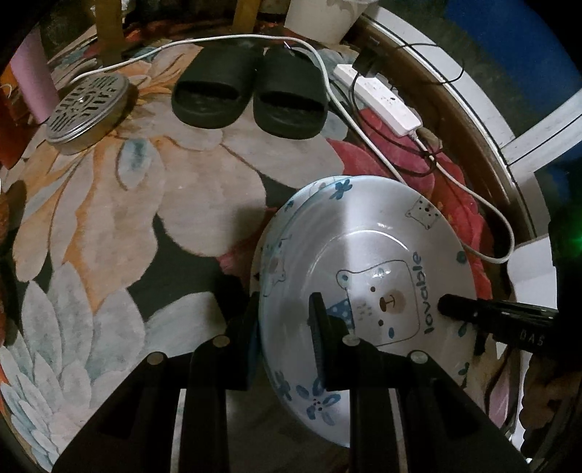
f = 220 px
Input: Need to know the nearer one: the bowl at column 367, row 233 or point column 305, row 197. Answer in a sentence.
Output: It looks like point column 305, row 197 is nearer.
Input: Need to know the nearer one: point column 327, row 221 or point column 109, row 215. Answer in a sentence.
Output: It looks like point column 327, row 221 is nearer.
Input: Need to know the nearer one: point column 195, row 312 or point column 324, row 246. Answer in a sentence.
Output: It looks like point column 324, row 246 is nearer.
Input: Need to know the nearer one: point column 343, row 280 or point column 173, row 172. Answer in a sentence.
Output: It looks like point column 343, row 280 is nearer.
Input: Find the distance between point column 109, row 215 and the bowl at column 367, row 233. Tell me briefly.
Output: About 23.9 centimetres, straight-line.
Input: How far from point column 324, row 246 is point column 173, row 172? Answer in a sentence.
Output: I'd say 16.8 centimetres.
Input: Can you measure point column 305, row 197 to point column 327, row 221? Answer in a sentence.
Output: I get 2.2 centimetres.
